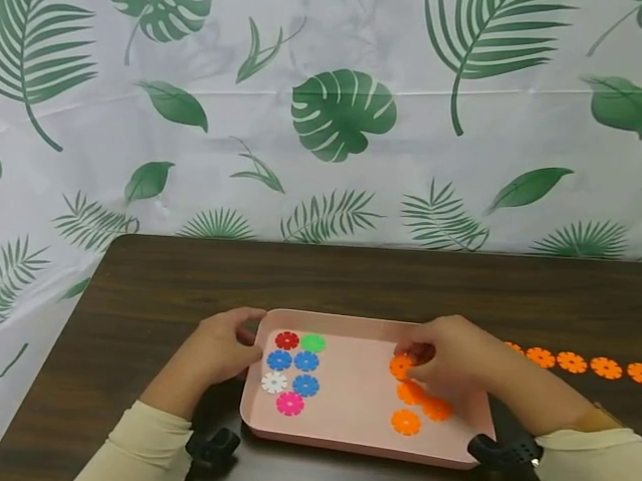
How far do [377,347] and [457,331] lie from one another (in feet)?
0.435

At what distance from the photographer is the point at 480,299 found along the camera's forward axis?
751mm

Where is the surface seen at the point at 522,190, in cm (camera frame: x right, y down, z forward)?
(30.1, -8.3, 79.3)

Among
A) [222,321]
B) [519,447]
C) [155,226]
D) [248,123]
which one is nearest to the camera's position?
[519,447]

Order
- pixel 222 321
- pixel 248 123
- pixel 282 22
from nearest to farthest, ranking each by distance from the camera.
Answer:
pixel 222 321, pixel 282 22, pixel 248 123

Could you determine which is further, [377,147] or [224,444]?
[377,147]

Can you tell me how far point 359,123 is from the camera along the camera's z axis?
2.330 ft

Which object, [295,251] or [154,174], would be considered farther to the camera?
[295,251]

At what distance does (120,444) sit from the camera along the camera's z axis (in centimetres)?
41.8

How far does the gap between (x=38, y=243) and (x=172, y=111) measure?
305mm

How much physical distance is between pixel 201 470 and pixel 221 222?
1.464ft

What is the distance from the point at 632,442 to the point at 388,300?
1.155ft

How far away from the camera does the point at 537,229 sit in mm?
840

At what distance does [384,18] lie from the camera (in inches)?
24.57

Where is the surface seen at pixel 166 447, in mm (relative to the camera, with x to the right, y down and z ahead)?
(-147, 219, 434)

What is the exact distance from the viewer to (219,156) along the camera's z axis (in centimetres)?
75.1

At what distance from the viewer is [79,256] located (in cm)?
75.9

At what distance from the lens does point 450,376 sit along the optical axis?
1.839ft

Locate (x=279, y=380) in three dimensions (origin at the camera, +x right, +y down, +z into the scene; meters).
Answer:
(-0.053, 0.198, 0.601)

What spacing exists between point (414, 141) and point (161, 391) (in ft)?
1.701

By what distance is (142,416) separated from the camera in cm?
44.1

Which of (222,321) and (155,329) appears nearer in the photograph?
(222,321)

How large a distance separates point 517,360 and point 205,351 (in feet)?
1.067
